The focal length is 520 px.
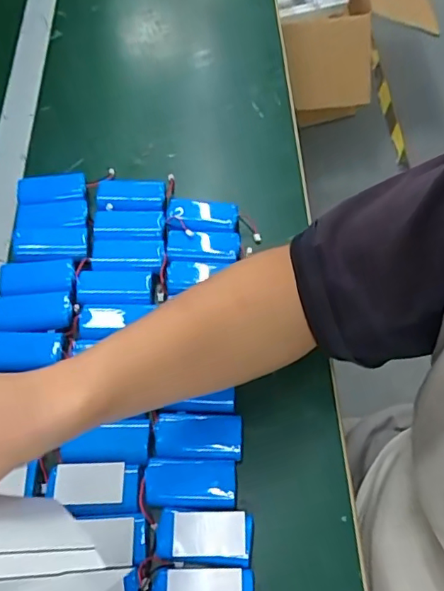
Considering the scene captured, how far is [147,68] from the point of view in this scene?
0.72 meters

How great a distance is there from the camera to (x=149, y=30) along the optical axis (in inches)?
29.98

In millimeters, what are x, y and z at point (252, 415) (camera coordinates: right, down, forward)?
(25, 99, 412)

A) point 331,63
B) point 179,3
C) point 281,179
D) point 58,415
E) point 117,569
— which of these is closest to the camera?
point 58,415

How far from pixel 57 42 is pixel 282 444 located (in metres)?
0.59

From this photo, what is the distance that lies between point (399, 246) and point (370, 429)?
1.046ft

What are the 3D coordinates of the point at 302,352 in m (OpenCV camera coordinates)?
(0.062, 0.045, 0.394)

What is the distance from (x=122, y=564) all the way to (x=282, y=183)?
16.59 inches

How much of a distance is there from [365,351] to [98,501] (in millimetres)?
236

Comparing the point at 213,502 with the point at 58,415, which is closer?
the point at 58,415

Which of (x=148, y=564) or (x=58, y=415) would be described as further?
(x=148, y=564)

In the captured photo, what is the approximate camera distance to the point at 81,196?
54.0cm

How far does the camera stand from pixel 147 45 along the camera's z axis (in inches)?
29.23

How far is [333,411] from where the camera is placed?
40.9 centimetres

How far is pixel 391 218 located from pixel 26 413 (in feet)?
0.78

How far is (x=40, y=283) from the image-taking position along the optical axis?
0.48 m

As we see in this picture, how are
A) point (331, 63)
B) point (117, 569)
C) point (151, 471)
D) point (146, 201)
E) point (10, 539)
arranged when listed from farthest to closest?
point (331, 63) → point (146, 201) → point (151, 471) → point (117, 569) → point (10, 539)

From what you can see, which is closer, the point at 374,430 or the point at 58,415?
the point at 58,415

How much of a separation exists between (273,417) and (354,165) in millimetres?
1426

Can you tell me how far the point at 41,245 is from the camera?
1.629ft

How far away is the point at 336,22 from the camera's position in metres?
1.43

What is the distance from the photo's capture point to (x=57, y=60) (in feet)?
2.25

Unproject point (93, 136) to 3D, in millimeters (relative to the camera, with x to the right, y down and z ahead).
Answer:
(-146, -178, 632)
